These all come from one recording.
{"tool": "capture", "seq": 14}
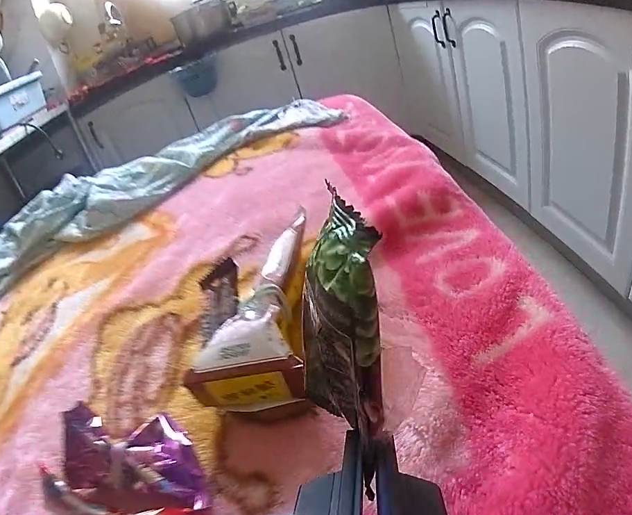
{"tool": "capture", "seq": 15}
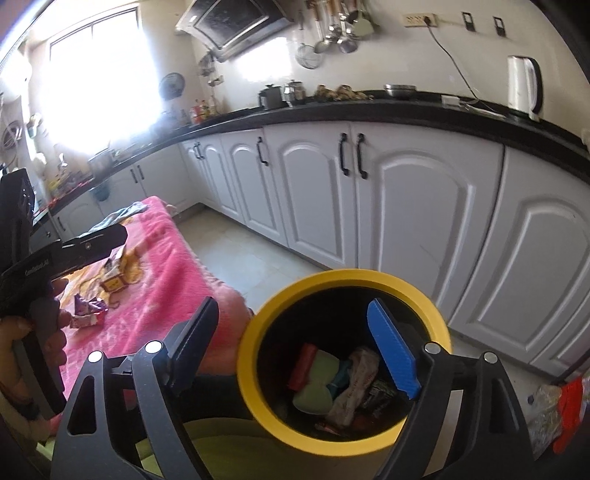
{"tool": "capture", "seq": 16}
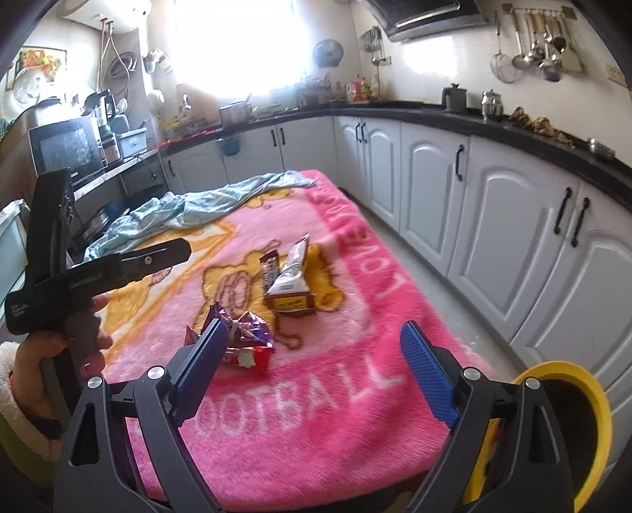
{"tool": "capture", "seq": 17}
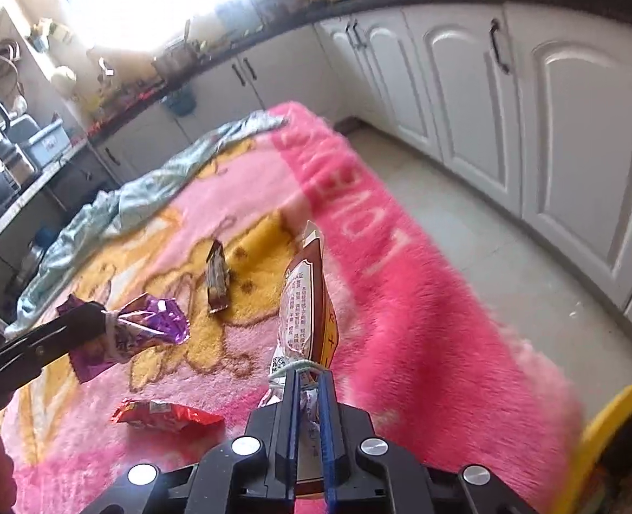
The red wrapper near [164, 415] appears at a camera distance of 8 inches.
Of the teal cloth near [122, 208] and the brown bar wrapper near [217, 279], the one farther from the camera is the teal cloth.
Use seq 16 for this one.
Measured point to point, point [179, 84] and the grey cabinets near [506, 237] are 96 inches apart.
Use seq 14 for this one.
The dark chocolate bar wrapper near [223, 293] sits 10 inches from the camera.
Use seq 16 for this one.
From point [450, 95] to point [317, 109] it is 41 inches.
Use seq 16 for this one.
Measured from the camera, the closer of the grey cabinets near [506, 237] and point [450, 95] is the grey cabinets near [506, 237].
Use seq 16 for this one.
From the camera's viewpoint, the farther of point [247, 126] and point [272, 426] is point [247, 126].
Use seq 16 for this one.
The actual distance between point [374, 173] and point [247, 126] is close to 36 inches.
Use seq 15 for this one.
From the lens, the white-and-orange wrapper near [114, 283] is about 13 inches away.
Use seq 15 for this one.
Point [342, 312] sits 15 inches from the camera.
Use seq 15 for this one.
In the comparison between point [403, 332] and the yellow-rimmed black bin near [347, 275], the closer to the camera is point [403, 332].
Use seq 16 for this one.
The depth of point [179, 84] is 57 inches.
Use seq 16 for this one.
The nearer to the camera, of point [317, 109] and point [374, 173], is point [374, 173].
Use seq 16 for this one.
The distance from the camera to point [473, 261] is 29 inches.
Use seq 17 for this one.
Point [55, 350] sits 5 inches from the camera.
